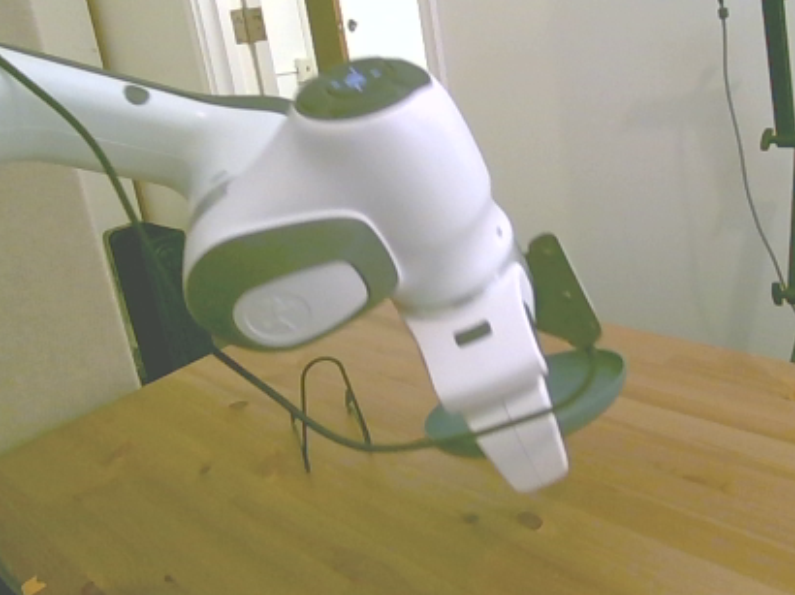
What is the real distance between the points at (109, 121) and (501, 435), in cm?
28.9
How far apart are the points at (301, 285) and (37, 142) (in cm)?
17.8
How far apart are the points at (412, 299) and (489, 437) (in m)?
0.09
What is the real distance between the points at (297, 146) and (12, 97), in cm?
15.5
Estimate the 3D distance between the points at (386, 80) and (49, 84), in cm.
19.0
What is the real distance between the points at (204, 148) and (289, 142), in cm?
10.8
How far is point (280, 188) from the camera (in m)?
0.38
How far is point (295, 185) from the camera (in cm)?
38.3
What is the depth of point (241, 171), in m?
0.42
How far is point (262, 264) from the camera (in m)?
0.38
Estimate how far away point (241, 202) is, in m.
0.39
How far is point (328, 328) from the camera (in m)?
0.40
